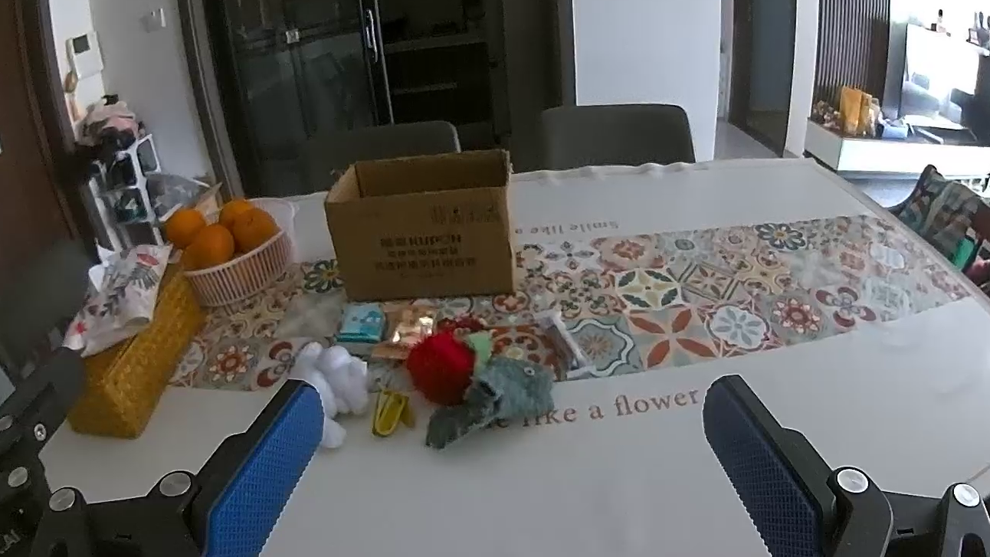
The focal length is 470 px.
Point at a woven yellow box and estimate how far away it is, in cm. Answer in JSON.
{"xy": [129, 377], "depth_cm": 40.7}
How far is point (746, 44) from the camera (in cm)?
335.2
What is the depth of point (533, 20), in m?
1.761
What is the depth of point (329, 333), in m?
0.573
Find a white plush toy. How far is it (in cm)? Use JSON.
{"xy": [342, 377], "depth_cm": 43.7}
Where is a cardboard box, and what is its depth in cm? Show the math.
Pixel: (422, 225)
Opposite edges: (329, 231), (510, 221)
Size in pixels = √((510 - 329)² + (231 - 221)²) = 181 px
True size ≈ 23.0 cm
Depth = focal length · true size / size in pixels = 470 · 23.0 / 181 = 59.7 cm
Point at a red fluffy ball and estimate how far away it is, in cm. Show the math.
Pixel: (439, 363)
Opposite edges: (422, 393), (463, 342)
Size in pixels = √((463 - 422)² + (393 - 342)²) = 65 px
True size ≈ 6.6 cm
Depth = focal length · true size / size in pixels = 470 · 6.6 / 65 = 47.7 cm
